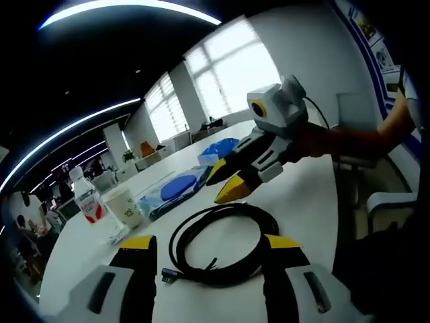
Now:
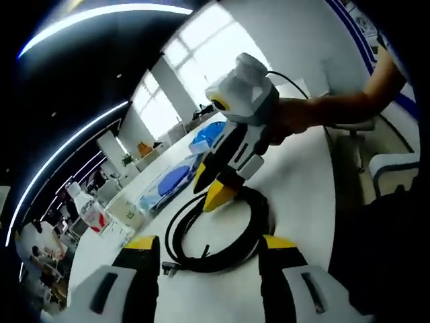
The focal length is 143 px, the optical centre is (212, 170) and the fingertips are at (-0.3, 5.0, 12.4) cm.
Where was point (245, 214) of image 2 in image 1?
[255, 235]
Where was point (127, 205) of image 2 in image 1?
[129, 203]
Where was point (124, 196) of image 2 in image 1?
[127, 192]
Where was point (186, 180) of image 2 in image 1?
[192, 190]
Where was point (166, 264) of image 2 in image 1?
[167, 271]
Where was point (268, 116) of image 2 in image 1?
[295, 133]
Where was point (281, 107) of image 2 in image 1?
[305, 129]
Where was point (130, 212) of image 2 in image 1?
[129, 210]
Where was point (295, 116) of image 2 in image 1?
[315, 141]
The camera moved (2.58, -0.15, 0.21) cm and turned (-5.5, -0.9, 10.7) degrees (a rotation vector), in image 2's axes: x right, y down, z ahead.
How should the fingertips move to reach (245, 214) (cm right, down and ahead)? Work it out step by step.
In image 1: (255, 235)
Lens distortion: too large to triangulate
Estimated depth ≈ 16.2 cm
Right of the camera ≈ 3.9 cm
Down from the camera ≈ 5.2 cm
Offset = (right, down, depth) - fingertips = (3.9, 5.2, 16.2) - (-0.3, 5.0, 12.4) = (4.2, 0.2, 3.8) cm
Is that point where the fingertips would close? no
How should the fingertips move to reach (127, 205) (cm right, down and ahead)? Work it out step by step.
In image 1: (129, 203)
Lens distortion: too large to triangulate
Estimated depth ≈ 26.5 cm
Right of the camera ≈ -18.5 cm
Down from the camera ≈ 7.5 cm
Offset = (right, down, depth) - fingertips = (-18.5, 7.5, 26.5) - (-0.3, 5.0, 12.4) = (-18.2, 2.5, 14.1) cm
Is that point where the fingertips would close? no
